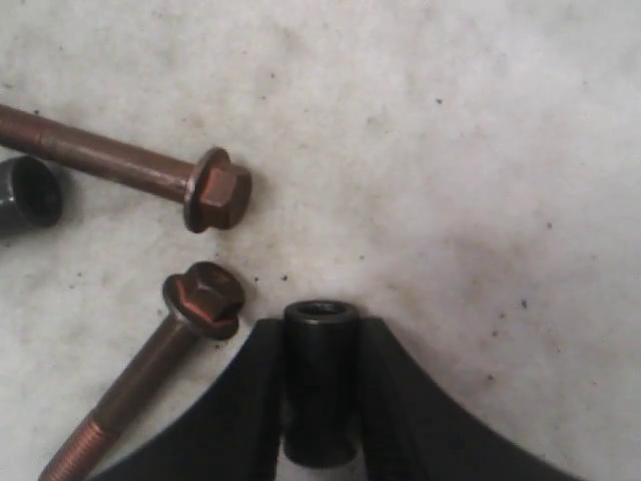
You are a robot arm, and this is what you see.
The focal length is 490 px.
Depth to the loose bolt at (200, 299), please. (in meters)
The loose bolt at (200, 299) sits about 0.111 meters away.

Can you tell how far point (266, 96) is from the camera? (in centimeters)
The camera is 11.8 centimeters from point (266, 96).

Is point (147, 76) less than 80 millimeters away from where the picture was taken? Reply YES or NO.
NO

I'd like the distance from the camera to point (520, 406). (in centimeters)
Its depth is about 12.0 centimeters.

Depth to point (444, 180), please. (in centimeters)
About 11.7 centimeters.

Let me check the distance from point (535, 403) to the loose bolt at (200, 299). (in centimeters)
About 8.3 centimeters.

